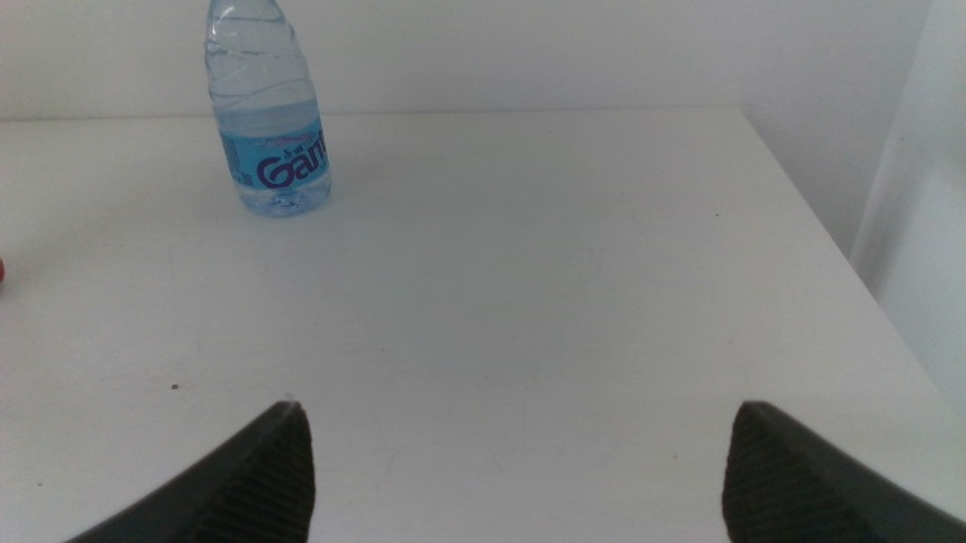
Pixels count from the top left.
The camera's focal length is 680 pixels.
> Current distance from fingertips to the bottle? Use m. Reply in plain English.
The fingertips are 0.371 meters from the bottle.
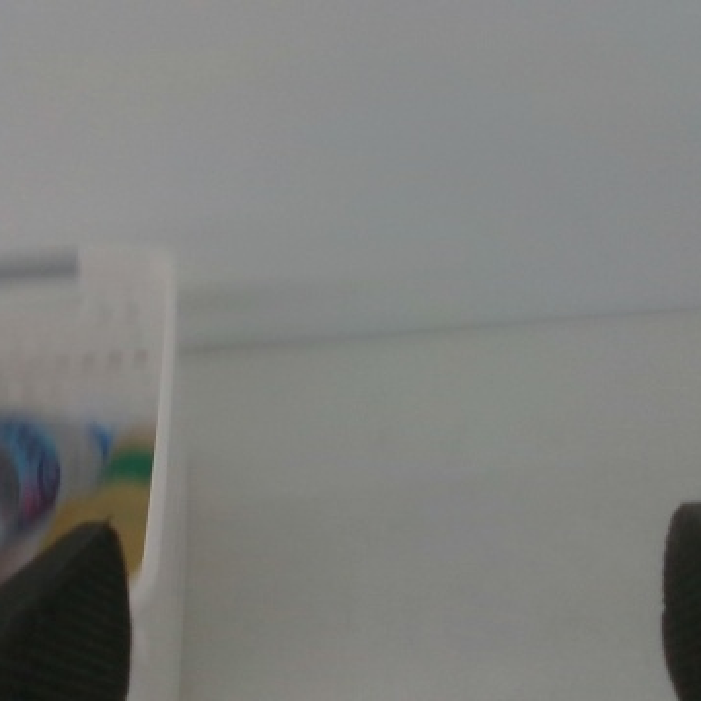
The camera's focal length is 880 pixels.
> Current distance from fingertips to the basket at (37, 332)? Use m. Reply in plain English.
The fingertips are 0.438 meters from the basket.
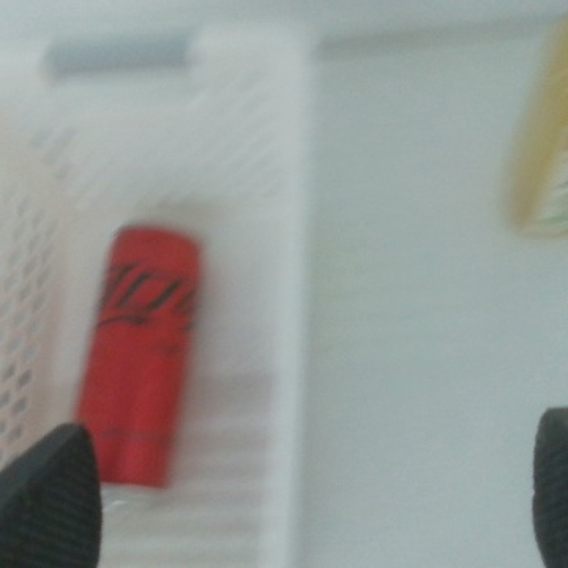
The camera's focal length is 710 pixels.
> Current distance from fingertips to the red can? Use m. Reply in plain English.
The fingertips are 0.250 meters from the red can.
